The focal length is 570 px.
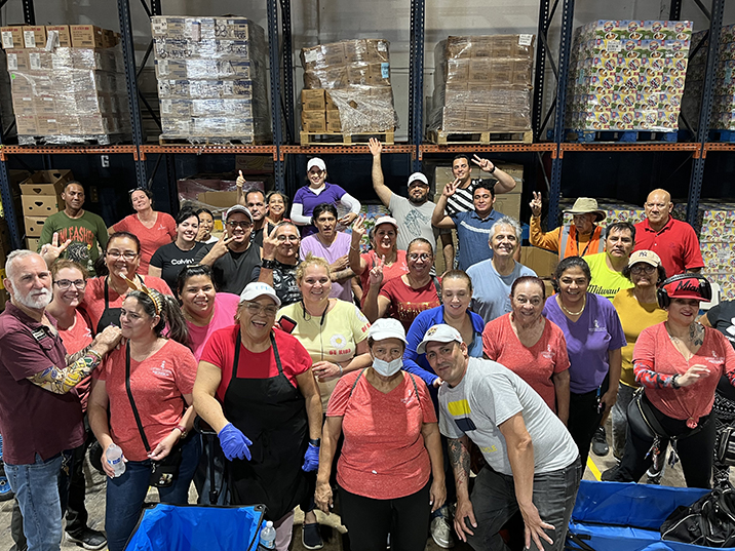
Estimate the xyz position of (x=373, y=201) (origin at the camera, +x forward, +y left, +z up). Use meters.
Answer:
(9.65, -0.09, 1.26)

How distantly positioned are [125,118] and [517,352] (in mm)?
7777

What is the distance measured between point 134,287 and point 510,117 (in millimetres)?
5961

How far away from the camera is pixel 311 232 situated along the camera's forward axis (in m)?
6.99

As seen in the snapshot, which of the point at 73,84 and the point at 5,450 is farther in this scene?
the point at 73,84

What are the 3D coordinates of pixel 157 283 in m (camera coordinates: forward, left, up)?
(4.35, 1.62, -0.06)

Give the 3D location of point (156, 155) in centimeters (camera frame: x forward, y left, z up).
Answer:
(1030, 385, 219)

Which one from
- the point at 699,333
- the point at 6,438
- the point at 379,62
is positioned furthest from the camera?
the point at 379,62

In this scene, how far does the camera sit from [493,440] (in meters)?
3.27

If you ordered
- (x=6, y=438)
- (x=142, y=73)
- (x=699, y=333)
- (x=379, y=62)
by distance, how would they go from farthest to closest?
1. (x=142, y=73)
2. (x=379, y=62)
3. (x=699, y=333)
4. (x=6, y=438)

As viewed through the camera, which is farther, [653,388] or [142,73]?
[142,73]

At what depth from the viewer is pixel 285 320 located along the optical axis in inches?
144

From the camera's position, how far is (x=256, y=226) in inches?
237

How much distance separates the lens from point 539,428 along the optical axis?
3260 millimetres

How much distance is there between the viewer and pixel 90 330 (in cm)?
416

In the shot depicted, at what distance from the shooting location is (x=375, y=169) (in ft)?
24.5

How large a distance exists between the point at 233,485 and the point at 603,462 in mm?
3585

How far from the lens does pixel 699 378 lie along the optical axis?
12.0ft

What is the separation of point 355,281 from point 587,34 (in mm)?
5481

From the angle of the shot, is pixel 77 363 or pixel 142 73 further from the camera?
pixel 142 73

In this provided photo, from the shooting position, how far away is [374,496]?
3.24 m

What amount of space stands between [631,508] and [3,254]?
927 centimetres

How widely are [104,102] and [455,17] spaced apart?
588 centimetres
